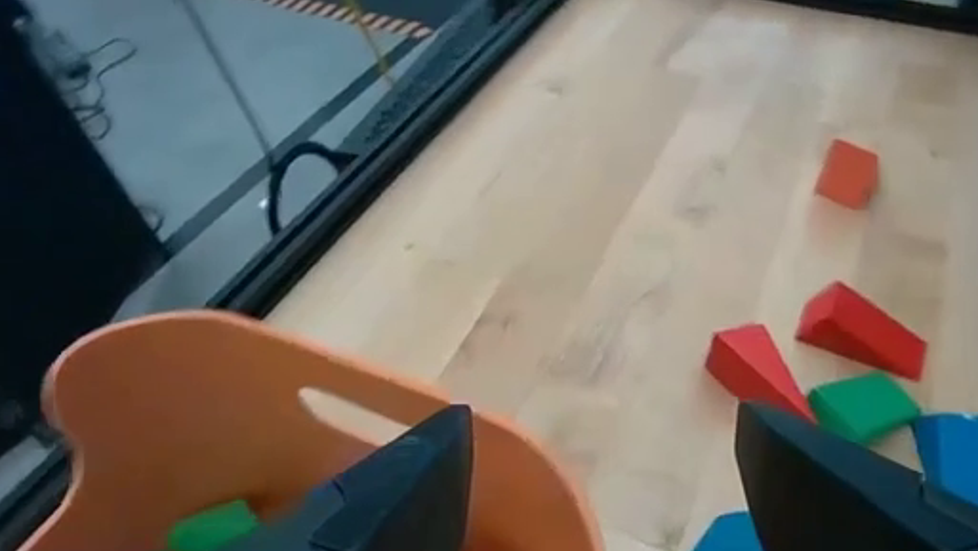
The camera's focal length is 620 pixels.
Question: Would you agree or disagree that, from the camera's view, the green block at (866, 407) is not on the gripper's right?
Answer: disagree

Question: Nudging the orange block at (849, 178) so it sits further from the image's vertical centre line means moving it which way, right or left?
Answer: right

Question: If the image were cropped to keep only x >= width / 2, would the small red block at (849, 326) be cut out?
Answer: no

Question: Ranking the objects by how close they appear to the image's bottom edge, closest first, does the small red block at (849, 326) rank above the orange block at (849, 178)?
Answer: yes

